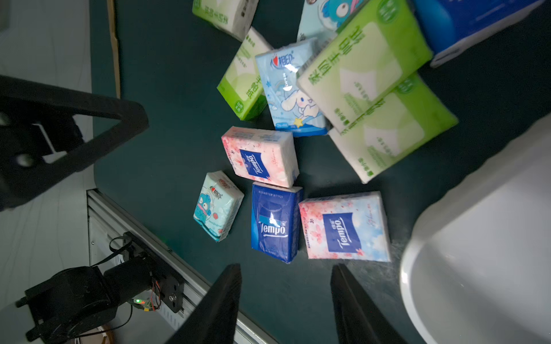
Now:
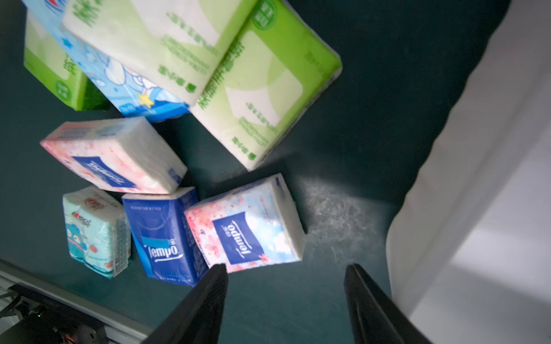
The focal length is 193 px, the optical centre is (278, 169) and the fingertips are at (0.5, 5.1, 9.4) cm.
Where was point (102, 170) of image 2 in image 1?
[254, 162]
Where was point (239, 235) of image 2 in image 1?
[343, 230]
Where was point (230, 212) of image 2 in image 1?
[339, 211]
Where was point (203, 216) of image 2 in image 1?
[315, 209]
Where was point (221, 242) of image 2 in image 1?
[326, 232]
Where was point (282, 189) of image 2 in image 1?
[380, 203]
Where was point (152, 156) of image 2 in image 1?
[289, 159]
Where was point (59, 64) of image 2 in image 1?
[244, 91]
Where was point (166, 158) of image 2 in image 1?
[293, 163]
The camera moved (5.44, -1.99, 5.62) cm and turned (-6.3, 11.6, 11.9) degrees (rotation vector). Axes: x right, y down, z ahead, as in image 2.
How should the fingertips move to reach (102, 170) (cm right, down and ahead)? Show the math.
Same point in image 1: (254, 162)
Lens distortion: small
Without the rotation = (254, 162) rotated by (6.3, -11.6, -11.9) degrees = (209, 149)
Shift in x = 209 - 102 = 107 px
Pixels from centre = 209 - 278 = -69 px
Depth = (focal length * move right - pixels from centre * move ahead) / shift = (193 * 5.44 - (-69) * 5.62) / 107 = (1049.92 - (-387.78)) / 107 = 1437.7 / 107 = 13.4 cm
Right of the camera = (x - centre x) * depth / focal length = (102 - 278) * 13.4 / 193 = -12.2 cm
Down from the camera = (y - centre y) * depth / focal length = (170 - 169) * 13.4 / 193 = 0.1 cm
From the fingertips = (right, down, depth) - fingertips = (-12.2, 0.1, 13.4) - (0.5, 5.1, 9.4) = (-12.7, -5.0, 4.0) cm
Between the fingers? no
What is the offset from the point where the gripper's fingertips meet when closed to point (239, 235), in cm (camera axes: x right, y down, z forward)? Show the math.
Same point in image 1: (343, 230)
Lens distortion: small
Without the rotation = (343, 230) rotated by (6.3, -11.6, -11.9) degrees = (309, 195)
Shift in x = 309 - 239 = 70 px
Pixels from centre = 309 - 278 = 31 px
Depth = (focal length * move right - pixels from centre * move ahead) / shift = (193 * 5.44 - 31 * 5.62) / 70 = (1049.92 - 174.22) / 70 = 875.7 / 70 = 12.5 cm
Right of the camera ≈ -2.5 cm
Down from the camera ≈ 4.0 cm
From the fingertips = (right, down, depth) - fingertips = (-2.5, 4.0, 12.5) - (0.5, 5.1, 9.4) = (-3.0, -1.1, 3.1) cm
Between the fingers? no
